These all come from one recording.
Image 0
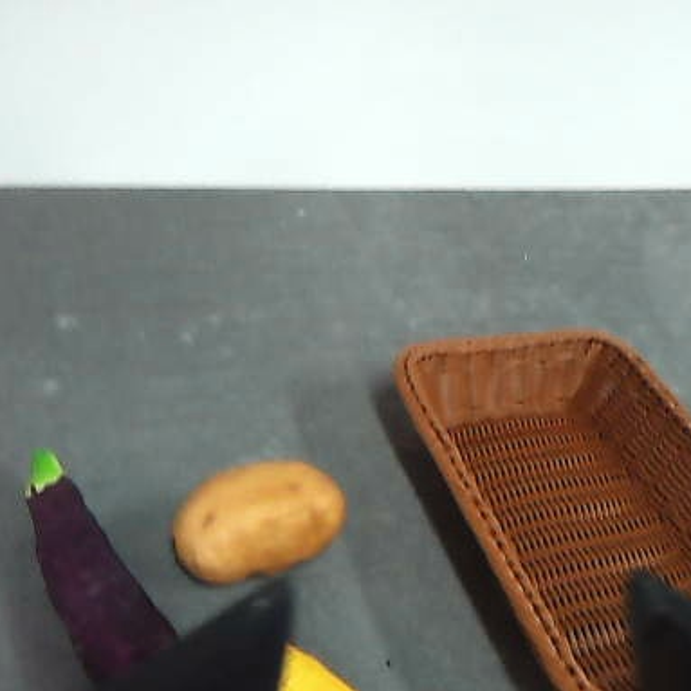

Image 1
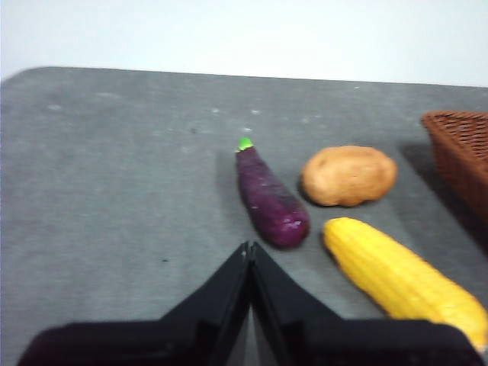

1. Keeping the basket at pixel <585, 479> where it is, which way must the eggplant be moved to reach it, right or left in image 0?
right
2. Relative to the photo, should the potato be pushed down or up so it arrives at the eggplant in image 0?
down
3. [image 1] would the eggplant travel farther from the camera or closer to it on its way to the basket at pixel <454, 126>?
farther
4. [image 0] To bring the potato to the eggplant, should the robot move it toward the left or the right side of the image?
left
